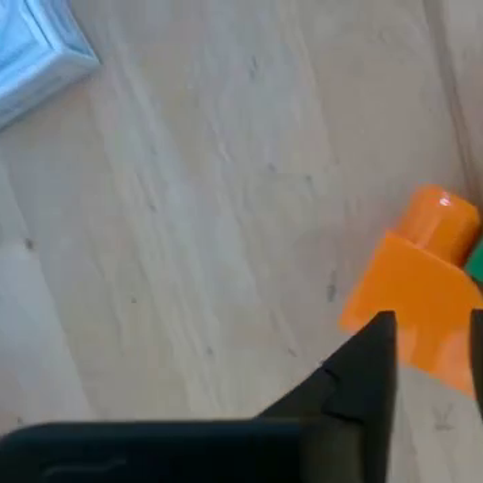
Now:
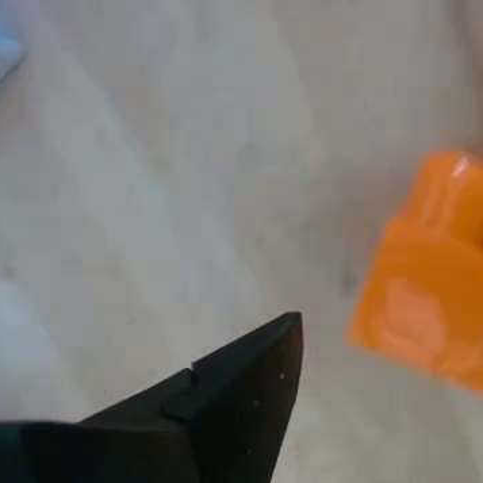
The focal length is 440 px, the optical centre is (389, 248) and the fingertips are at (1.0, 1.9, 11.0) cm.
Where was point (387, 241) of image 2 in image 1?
[380, 250]
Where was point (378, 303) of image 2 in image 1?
[369, 300]
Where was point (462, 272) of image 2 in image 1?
[434, 280]
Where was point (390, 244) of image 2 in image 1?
[382, 253]
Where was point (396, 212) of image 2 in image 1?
[386, 234]
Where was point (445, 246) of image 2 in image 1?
[424, 258]
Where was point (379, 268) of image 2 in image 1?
[372, 272]
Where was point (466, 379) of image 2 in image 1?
[427, 366]
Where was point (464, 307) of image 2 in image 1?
[433, 308]
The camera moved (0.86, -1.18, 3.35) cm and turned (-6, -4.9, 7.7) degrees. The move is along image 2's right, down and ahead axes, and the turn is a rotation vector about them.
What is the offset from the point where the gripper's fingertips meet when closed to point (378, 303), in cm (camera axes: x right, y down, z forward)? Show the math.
Same point in image 1: (369, 300)
Lens distortion: small
Without the rotation = (369, 300) rotated by (6, 4.9, -7.7) degrees = (411, 253)
Shift in y = 253 - 303 = -50 px
Pixels from centre = 253 - 248 = 5 px
Depth = (focal length * move down - pixels from centre * move ahead) / shift = (440 * (-1.18) - 5 * 3.35) / (-50) = (-519.2 - 16.75) / (-50) = -535.95 / (-50) = 10.7 cm
Right of the camera = (x - centre x) * depth / focal length = (378 - 389) * 10.7 / 440 = -0.3 cm
Down from the camera = (y - centre y) * depth / focal length = (303 - 248) * 10.7 / 440 = 1.3 cm
From the fingertips = (right, down, depth) - fingertips = (-0.3, 1.3, 10.7) - (1.0, 1.9, 11.0) = (-1.3, -0.6, -0.3) cm
Between the fingers? yes
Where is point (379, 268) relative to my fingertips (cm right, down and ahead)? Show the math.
Same point in image 1: (372, 272)
Lens distortion: small
Without the rotation = (372, 272) rotated by (6, 4.9, -7.7) degrees = (410, 226)
Shift in y = 226 - 268 = -42 px
Pixels from centre = 226 - 248 = -22 px
Depth = (focal length * move down - pixels from centre * move ahead) / shift = (440 * (-1.18) - (-22) * 3.35) / (-42) = (-519.2 - (-73.7)) / (-42) = -445.5 / (-42) = 10.6 cm
Right of the camera = (x - centre x) * depth / focal length = (379 - 389) * 10.6 / 440 = -0.2 cm
Down from the camera = (y - centre y) * depth / focal length = (268 - 248) * 10.6 / 440 = 0.5 cm
From the fingertips = (right, down, depth) - fingertips = (-0.2, 0.5, 10.6) - (1.0, 1.9, 11.0) = (-1.2, -1.4, -0.4) cm
Between the fingers? maybe
